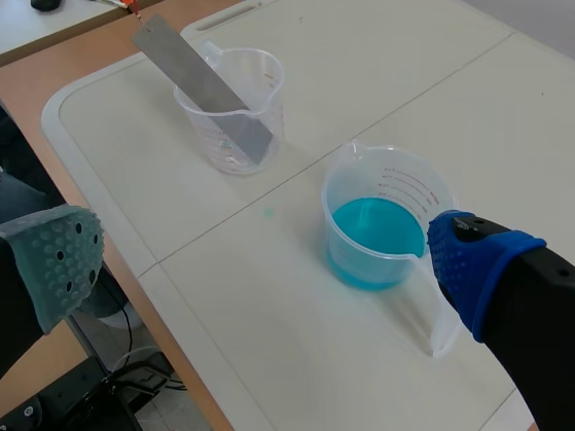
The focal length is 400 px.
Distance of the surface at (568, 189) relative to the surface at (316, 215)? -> ~0.251 m
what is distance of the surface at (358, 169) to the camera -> ~0.312 m
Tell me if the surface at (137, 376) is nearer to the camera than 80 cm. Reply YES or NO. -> YES
